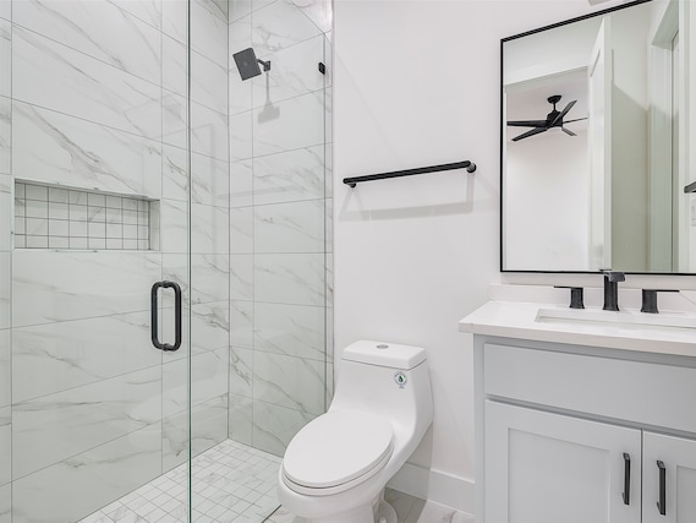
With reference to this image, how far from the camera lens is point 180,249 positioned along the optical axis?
1.84m

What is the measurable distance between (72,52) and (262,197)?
89 cm

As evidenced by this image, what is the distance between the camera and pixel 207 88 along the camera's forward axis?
177 cm

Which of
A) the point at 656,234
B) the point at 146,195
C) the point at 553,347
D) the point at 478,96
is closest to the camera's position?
the point at 553,347

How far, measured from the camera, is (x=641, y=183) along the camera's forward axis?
1.22m

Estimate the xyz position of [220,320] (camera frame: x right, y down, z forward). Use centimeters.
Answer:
(-56, 26, 166)

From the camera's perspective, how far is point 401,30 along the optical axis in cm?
163

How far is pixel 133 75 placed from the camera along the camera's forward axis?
1.71m

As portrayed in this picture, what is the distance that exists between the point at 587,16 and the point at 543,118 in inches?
14.0

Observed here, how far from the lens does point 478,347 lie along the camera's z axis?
1013 mm

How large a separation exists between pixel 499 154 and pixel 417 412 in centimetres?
104

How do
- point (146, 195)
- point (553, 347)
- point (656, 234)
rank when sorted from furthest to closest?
point (146, 195), point (656, 234), point (553, 347)

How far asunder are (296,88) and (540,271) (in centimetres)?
135

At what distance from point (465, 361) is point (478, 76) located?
1.14 metres

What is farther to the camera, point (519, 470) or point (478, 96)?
point (478, 96)

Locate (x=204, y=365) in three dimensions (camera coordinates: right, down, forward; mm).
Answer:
(-584, 425, 1551)

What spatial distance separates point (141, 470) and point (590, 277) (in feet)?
6.55

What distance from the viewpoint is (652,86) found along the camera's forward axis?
47.1 inches

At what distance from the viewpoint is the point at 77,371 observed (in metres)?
1.50

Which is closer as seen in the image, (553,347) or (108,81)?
(553,347)

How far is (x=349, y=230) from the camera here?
178 centimetres

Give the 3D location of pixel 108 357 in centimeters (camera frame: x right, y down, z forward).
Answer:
(-100, 40, 160)

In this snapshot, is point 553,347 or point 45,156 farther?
point 45,156
